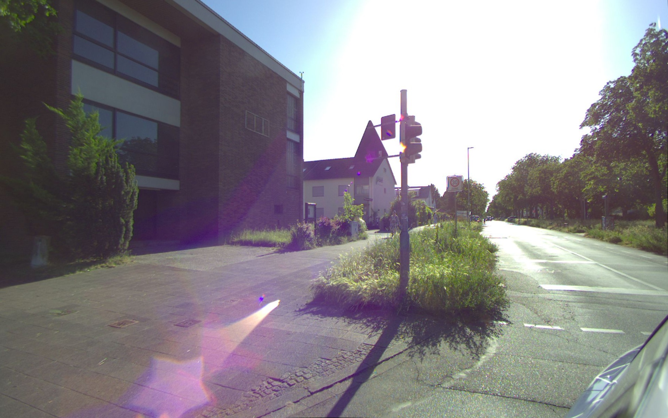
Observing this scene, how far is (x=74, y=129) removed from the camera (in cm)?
894

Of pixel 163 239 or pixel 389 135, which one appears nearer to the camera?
pixel 389 135

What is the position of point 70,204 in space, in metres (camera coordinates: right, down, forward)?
(-7.21, 0.00, 9.62)

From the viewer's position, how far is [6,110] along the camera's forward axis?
40.8 feet

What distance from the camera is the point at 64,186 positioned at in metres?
9.39

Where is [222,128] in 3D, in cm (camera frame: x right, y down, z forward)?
(-493, -338, 1596)

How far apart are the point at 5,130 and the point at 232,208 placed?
8609 mm

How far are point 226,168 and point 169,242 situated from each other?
13.4 ft

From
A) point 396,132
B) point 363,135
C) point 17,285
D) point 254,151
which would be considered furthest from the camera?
point 254,151

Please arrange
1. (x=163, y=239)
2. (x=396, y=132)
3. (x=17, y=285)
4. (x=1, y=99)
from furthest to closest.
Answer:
(x=163, y=239)
(x=1, y=99)
(x=17, y=285)
(x=396, y=132)

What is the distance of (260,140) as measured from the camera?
1872 centimetres

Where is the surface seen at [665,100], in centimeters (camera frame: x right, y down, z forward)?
(1294, -388, 1332)

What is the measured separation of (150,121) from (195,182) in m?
3.13

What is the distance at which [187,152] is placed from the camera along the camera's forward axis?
1648 centimetres

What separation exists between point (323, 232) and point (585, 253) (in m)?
10.6

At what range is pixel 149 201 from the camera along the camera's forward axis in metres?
16.8

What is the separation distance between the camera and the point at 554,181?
126 ft

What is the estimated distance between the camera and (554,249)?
46.6 feet

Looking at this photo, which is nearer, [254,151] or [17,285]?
[17,285]

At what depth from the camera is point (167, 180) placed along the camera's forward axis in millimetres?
15511

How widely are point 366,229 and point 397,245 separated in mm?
15226

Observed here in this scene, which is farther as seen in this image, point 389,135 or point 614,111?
point 614,111

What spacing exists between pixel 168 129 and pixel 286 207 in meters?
7.93
